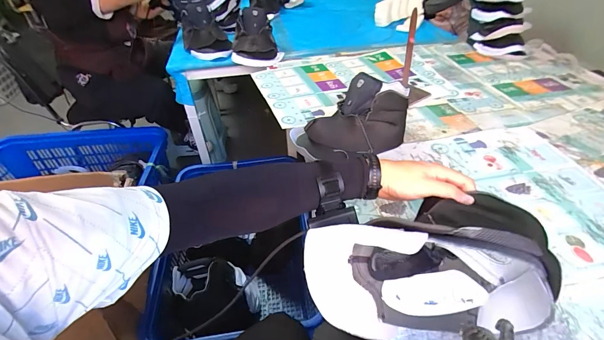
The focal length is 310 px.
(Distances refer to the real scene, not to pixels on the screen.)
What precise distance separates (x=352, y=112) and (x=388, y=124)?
8.4 centimetres

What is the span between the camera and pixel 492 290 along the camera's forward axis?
0.423 metres

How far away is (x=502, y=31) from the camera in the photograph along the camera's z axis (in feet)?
3.747

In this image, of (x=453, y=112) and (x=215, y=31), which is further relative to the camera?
(x=215, y=31)

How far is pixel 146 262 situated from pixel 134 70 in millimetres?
1400

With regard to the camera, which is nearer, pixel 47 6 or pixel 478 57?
pixel 478 57

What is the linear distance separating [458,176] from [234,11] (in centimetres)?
142.8

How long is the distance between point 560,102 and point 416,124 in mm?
447

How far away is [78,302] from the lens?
0.964ft

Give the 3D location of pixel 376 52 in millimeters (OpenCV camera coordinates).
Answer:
(285, -450, 1188)

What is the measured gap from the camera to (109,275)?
11.90 inches

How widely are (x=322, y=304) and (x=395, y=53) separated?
3.562 ft

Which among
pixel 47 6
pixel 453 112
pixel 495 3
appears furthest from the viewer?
pixel 47 6

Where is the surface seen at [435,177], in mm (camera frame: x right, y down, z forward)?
(185, 11, 428)

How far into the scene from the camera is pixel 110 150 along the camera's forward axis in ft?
4.911

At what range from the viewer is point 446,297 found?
42.1 cm

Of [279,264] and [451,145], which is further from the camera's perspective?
[279,264]

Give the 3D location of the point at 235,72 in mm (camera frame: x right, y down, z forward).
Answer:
(-258, -376, 1198)

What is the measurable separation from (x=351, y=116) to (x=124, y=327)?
0.744m

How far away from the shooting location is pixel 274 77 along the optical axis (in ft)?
3.415

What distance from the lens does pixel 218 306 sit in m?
1.007

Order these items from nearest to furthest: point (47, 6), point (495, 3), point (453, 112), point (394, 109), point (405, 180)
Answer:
point (405, 180) < point (394, 109) < point (453, 112) < point (495, 3) < point (47, 6)

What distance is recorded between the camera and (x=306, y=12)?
68.22 inches
